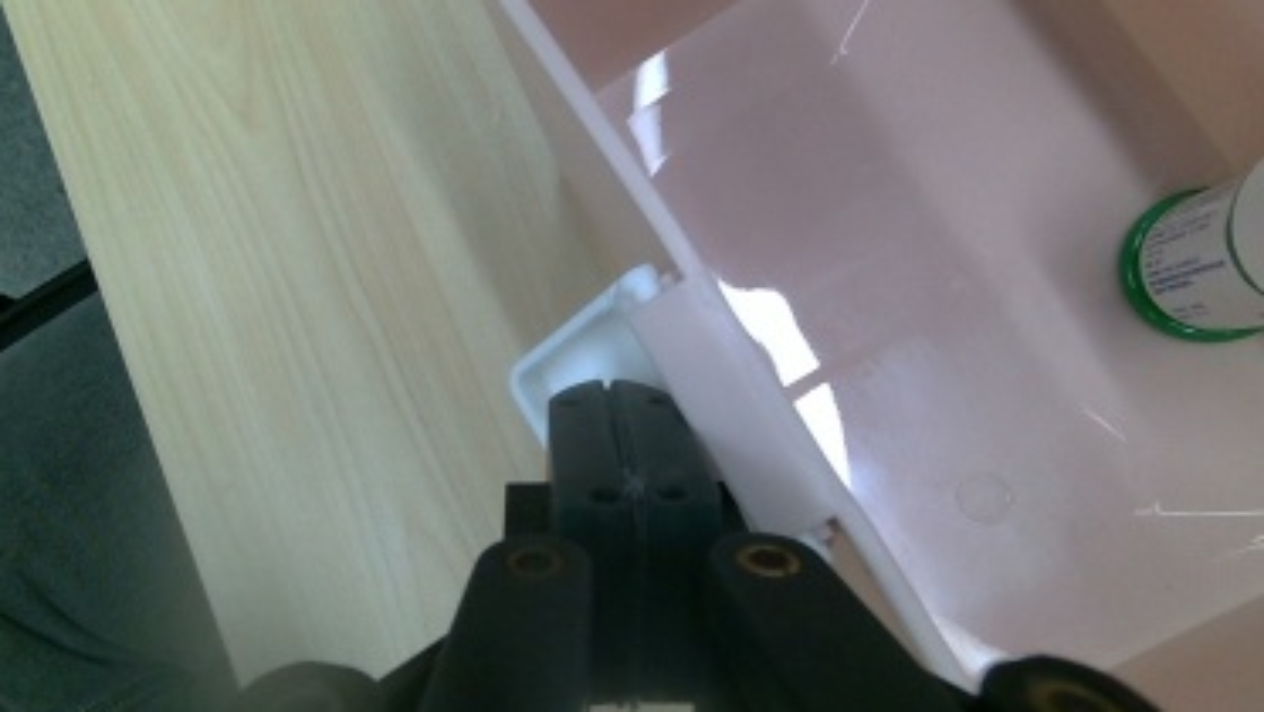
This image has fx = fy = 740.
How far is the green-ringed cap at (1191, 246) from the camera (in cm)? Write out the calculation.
Actual span ≈ 3.7 cm
Opposite edges: (1191, 191), (1191, 340)
Apparent span = 340 − 191 = 149 px
Depth = focal length × actual span ÷ apparent span = 740 × 3.7 ÷ 149 = 18.4 cm
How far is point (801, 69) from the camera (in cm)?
20.8
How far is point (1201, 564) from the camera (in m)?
0.186
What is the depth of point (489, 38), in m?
0.230
